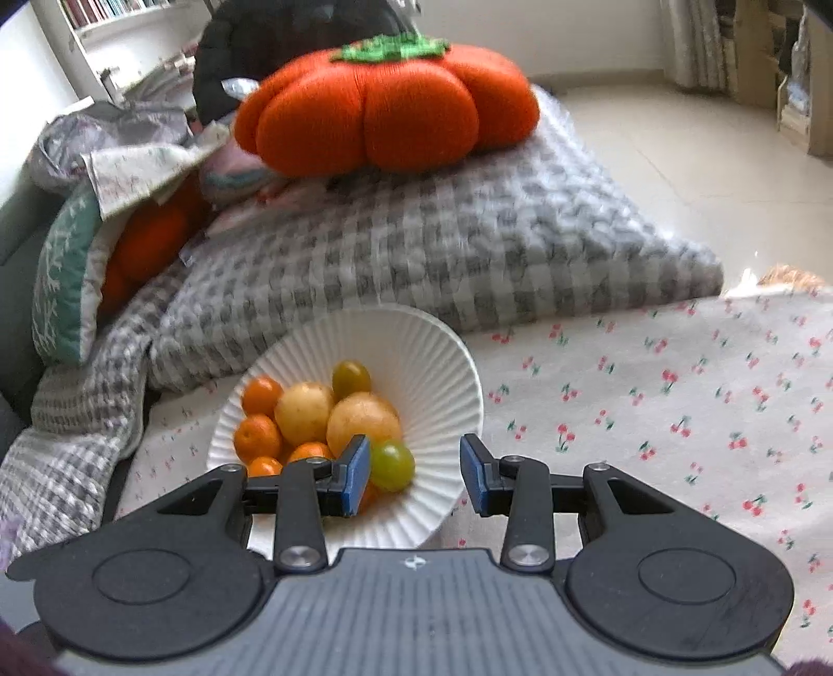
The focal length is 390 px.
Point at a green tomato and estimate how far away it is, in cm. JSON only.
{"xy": [391, 460], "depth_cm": 21.2}
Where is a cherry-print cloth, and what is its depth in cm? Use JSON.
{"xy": [707, 400], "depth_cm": 20.5}
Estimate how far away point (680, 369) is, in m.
0.225
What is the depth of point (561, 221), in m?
0.270
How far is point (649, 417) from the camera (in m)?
0.217
